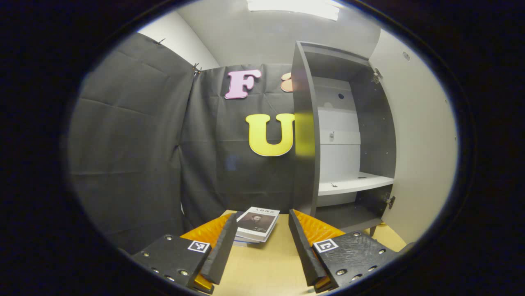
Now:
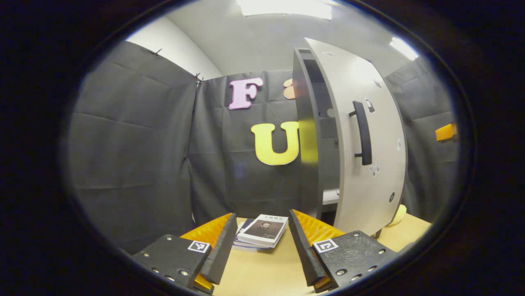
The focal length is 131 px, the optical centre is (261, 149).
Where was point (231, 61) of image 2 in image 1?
[231, 53]
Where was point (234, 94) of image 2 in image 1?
[231, 84]
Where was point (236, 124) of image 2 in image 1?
[231, 114]
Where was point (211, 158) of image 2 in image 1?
[203, 147]
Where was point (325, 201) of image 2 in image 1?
[319, 195]
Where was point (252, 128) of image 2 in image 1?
[247, 118]
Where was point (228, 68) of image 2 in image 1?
[227, 59]
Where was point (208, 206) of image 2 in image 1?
[198, 196]
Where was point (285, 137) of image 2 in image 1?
[279, 128]
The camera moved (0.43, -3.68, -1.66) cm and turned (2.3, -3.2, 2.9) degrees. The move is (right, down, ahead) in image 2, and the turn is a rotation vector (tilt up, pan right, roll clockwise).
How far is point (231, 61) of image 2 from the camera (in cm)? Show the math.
Match in image 1: (231, 53)
Lens distortion: too large to triangulate
Depth by eye ≈ 192.9 cm
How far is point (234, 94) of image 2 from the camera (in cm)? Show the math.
Match in image 1: (231, 84)
Lens distortion: too large to triangulate
Depth by eye ≈ 101.8 cm
